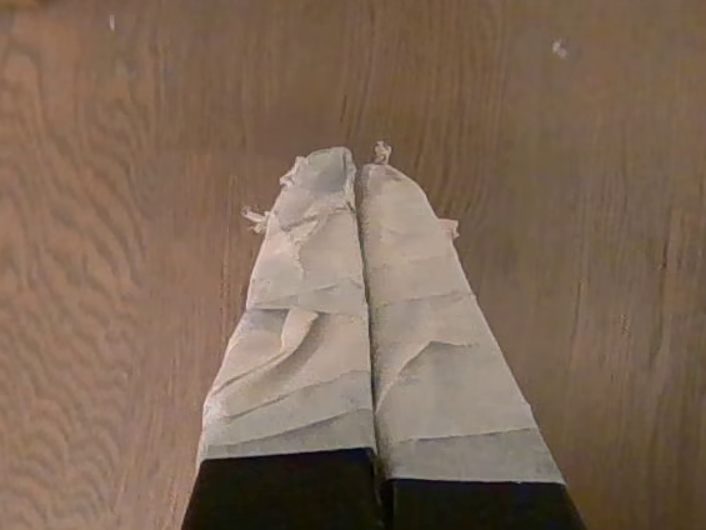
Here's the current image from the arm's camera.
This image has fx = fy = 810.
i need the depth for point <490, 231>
62.0 centimeters
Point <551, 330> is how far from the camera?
62.1 centimeters
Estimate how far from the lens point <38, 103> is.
60.5 centimeters
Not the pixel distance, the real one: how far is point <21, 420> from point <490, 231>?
37.9 centimeters
